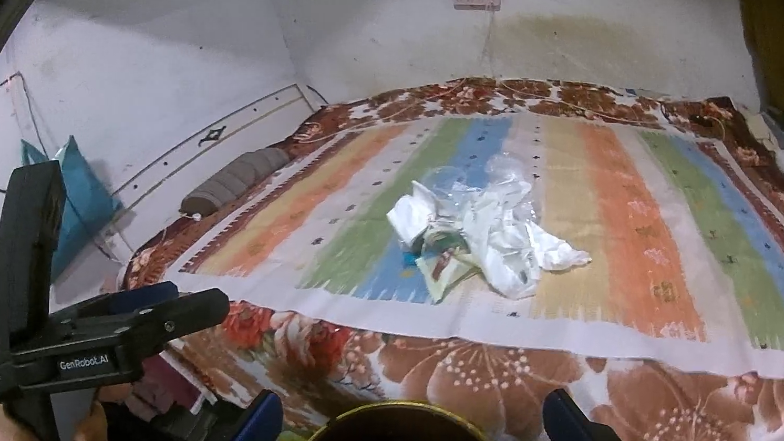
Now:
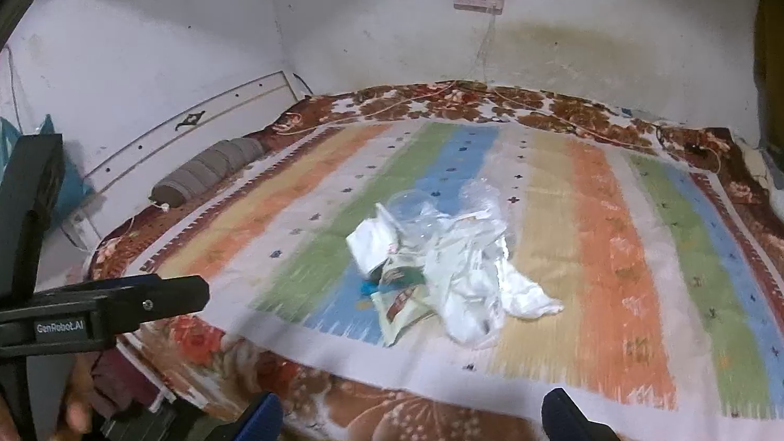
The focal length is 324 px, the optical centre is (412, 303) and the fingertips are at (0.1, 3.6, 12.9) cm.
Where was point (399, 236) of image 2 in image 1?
[436, 206]
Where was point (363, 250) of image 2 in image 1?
[404, 223]
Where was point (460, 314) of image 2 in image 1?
[500, 264]
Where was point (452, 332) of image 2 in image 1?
[494, 283]
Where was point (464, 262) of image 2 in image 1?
[498, 218]
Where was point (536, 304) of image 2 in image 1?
[566, 256]
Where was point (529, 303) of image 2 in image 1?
[560, 256]
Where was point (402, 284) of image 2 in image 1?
[444, 246]
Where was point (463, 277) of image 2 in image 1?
[499, 231]
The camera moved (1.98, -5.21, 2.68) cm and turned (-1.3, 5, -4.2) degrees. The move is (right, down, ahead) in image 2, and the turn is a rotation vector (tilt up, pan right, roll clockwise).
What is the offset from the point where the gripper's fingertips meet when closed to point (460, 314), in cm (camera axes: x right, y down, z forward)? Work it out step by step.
Same point in image 1: (500, 264)
Lens distortion: small
Without the rotation = (500, 264) rotated by (1.3, -5, 4.2) degrees = (473, 263)
Disparity in y = 263 - 314 = -51 px
Pixels from centre = 263 - 303 = -40 px
Depth = (focal length * move down - pixels from centre * move ahead) / disparity = (324 * (-5.21) - (-40) * 2.68) / (-51) = (-1688.04 - (-107.2)) / (-51) = -1580.84 / (-51) = 31.0 cm
Right of the camera = (x - centre x) * depth / focal length = (460 - 412) * 31.0 / 324 = 4.6 cm
Down from the camera = (y - centre y) * depth / focal length = (314 - 303) * 31.0 / 324 = 1.1 cm
From the fingertips = (right, down, depth) - fingertips = (4.6, 1.1, 31.0) - (0.1, 3.6, 12.9) = (4.5, -2.5, 18.1) cm
If I closed now, would that point be between the fingertips? no
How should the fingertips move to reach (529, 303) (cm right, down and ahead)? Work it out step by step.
Same point in image 1: (560, 256)
Lens distortion: too large to triangulate
Depth: about 34.7 cm
Right of the camera: about 13.2 cm
Down from the camera: about 0.0 cm
From the fingertips = (right, down, depth) - fingertips = (13.2, 0.0, 34.7) - (0.1, 3.6, 12.9) = (13.1, -3.6, 21.8) cm
If I closed now, would that point be between the fingertips? no
